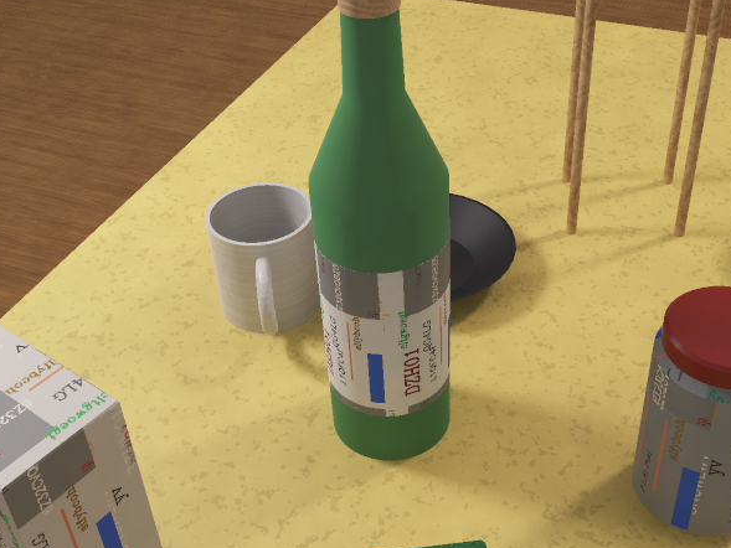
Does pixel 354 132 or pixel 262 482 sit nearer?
pixel 354 132

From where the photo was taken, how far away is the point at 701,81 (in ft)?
2.320

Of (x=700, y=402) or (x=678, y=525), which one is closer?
(x=700, y=402)

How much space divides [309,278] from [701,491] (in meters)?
0.305

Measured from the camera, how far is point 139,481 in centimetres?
49.4

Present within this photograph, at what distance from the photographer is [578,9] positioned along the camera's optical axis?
761 mm

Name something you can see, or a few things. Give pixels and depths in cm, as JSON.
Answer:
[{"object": "bottle", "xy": [381, 238], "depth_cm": 52.3}, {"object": "jar", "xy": [714, 408], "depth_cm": 50.8}, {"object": "mug", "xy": [264, 259], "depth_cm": 68.4}]

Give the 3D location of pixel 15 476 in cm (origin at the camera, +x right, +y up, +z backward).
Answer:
(-14.6, -8.5, -42.9)

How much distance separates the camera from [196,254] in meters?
0.807

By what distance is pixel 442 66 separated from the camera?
1.034 m

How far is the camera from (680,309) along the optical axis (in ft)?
1.737

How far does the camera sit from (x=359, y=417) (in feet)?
2.016

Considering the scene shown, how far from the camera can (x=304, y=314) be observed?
733 mm

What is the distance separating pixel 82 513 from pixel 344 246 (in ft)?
0.602

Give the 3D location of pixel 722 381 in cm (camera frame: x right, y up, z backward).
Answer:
(17.7, -5.3, -49.9)

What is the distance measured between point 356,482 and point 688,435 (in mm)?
202

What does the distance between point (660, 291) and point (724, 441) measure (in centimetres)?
23.6
